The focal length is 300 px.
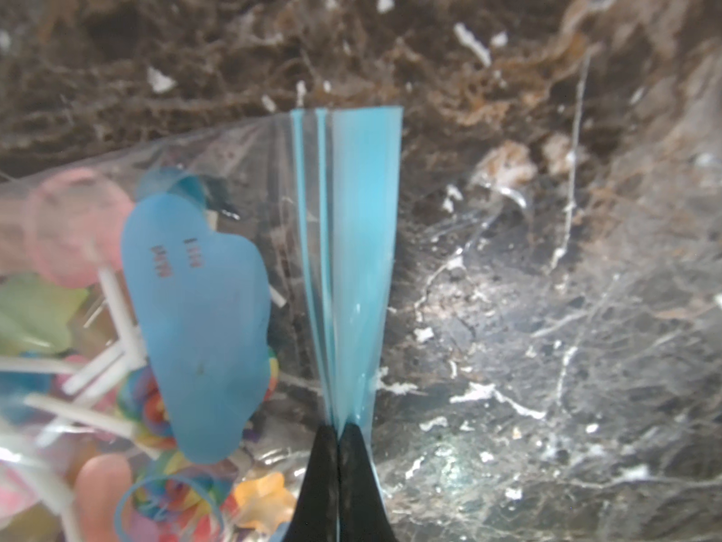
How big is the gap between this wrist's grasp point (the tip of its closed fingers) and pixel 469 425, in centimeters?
4.2

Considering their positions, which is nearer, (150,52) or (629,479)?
(150,52)

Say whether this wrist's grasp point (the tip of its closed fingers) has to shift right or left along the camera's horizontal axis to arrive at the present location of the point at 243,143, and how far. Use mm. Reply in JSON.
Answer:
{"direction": "left", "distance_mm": 20}

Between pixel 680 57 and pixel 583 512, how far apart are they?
0.432 ft

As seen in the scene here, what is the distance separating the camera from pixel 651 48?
0.236ft

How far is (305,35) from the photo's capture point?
0.211 ft

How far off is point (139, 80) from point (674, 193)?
0.427 ft

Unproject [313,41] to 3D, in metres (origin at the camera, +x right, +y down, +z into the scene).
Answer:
(-0.011, -0.047, 0.065)

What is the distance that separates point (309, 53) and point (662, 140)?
0.085 meters

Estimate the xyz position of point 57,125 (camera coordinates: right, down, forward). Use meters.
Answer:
(-0.070, -0.032, 0.064)

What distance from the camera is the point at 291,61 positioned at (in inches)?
2.58

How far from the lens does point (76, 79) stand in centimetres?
6.2

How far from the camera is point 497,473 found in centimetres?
10.6

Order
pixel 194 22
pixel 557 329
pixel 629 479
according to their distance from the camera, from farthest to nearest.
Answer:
1. pixel 629 479
2. pixel 557 329
3. pixel 194 22

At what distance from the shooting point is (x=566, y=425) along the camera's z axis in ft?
0.336

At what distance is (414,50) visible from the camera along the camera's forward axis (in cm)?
6.7

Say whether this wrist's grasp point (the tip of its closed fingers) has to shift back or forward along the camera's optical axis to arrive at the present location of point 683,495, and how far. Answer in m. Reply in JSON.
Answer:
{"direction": "forward", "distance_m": 0.021}

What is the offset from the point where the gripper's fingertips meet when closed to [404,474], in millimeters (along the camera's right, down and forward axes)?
(22, 13, 8)

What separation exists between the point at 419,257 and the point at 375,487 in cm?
5.3

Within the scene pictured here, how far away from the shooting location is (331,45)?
65 millimetres

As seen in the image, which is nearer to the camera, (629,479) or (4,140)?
(4,140)

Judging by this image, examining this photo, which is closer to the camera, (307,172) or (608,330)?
(307,172)

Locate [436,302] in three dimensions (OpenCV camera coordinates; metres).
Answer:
(0.020, 0.008, 0.086)

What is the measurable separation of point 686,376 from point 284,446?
125mm

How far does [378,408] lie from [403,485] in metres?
0.032

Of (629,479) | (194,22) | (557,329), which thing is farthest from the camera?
(629,479)

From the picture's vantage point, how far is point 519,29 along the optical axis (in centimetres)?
6.8
